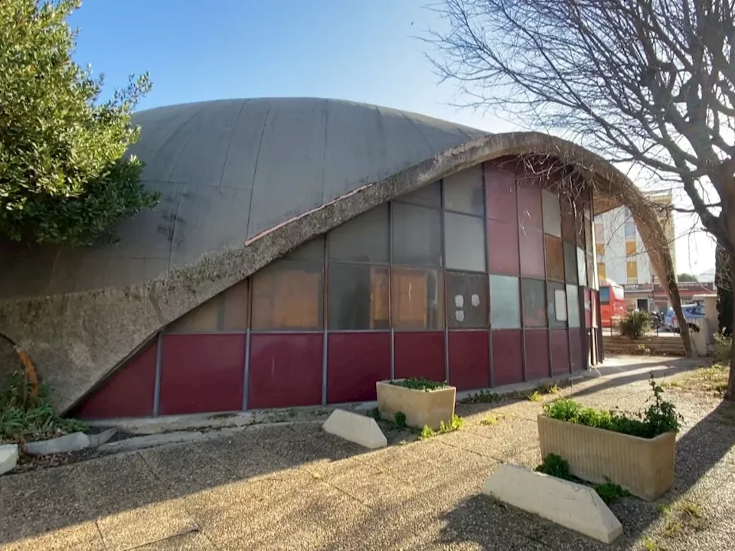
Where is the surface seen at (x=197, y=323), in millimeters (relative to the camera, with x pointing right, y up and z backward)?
(-2888, -824, -8082)

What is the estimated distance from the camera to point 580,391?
32.7 ft

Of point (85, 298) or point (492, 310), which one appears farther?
point (492, 310)

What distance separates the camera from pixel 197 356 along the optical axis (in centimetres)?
801

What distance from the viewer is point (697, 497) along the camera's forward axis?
4.10 meters

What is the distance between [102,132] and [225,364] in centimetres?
407

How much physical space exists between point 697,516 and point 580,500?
1.14 m

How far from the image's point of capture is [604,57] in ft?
23.8

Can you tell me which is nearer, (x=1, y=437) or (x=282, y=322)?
(x=1, y=437)

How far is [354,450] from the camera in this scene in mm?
6301

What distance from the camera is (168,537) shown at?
13.2 ft

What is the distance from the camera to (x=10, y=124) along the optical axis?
5.91m

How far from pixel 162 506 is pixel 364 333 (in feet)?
15.4

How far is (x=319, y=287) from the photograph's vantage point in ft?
28.3

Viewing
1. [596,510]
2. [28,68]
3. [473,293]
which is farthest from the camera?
[473,293]

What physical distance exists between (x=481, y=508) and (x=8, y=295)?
26.1 ft

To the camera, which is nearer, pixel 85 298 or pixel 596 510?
pixel 596 510

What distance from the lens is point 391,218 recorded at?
365 inches

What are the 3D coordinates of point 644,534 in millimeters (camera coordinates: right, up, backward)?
(2273, -2124, -3477)

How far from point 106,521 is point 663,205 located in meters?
9.88

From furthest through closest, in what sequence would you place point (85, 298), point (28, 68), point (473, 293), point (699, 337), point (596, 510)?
point (699, 337)
point (473, 293)
point (85, 298)
point (28, 68)
point (596, 510)

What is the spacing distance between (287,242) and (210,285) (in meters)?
1.45

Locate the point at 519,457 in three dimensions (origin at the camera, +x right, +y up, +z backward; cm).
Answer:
(196, -233, -560)
